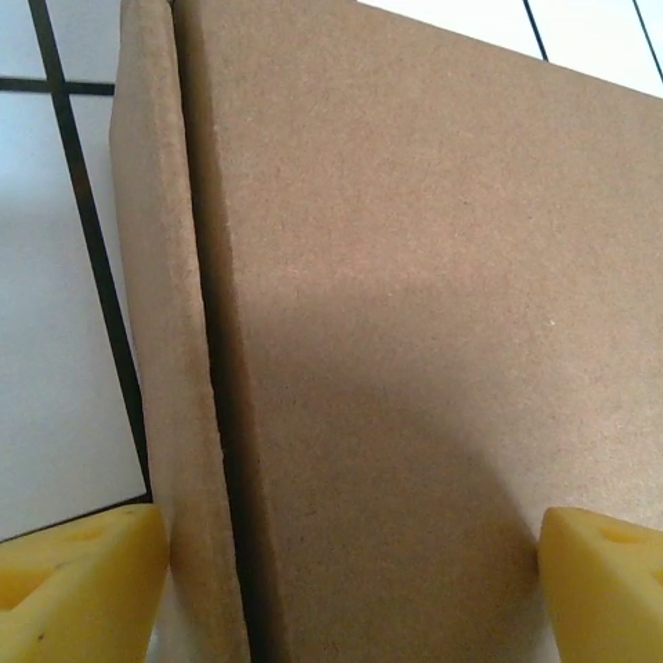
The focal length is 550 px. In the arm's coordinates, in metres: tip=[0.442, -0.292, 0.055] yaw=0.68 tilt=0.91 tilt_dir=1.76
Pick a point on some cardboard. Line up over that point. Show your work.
Cardboard: pixel (457, 347)
Going straight down, the gripper lands at: (352, 533)
Offset right in the picture ≈ 0.012 m
Offset up in the picture ≈ 0.031 m
Picture right, in the arm's axes = (cos(yaw), sin(yaw)) = (cos(0.68), sin(0.68)) = (0.778, 0.629)
Picture up, in the arm's axes = (-sin(yaw), cos(yaw)) = (-0.629, 0.778)
Move = offset right · picture right + offset up · picture up = 0.012 · (0.778, 0.629) + 0.031 · (-0.629, 0.778) = (-0.010, 0.032) m
Goal = tip + move = (0.442, -0.292) + (-0.010, 0.032) = (0.432, -0.260) m
Length of the move = √((-0.010)² + 0.032²) = 0.034 m
Lined up before moving (within 0.02 m)? 0.034 ≥ 0.02, so no
